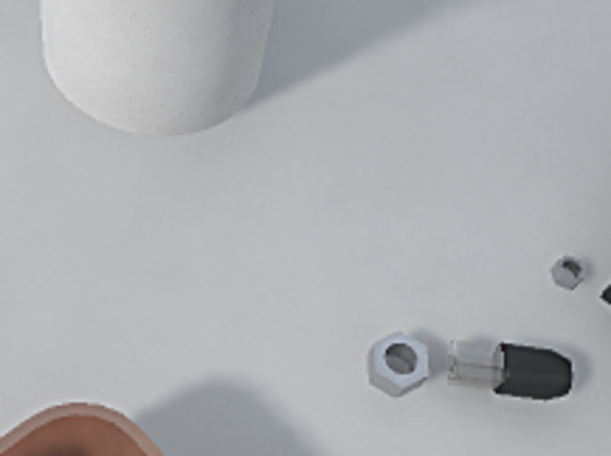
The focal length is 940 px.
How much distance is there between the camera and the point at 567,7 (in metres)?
0.386

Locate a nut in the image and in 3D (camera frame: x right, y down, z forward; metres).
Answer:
(570,266), at (0.088, 0.013, 0.311)

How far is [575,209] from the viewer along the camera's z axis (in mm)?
328

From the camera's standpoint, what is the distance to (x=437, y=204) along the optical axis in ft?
1.040

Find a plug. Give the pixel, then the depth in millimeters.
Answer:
(511, 370), 271 millimeters

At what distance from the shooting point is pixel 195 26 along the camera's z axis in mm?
274

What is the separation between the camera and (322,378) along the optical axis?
0.272 metres

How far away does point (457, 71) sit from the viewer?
353 mm

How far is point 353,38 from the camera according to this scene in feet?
1.156
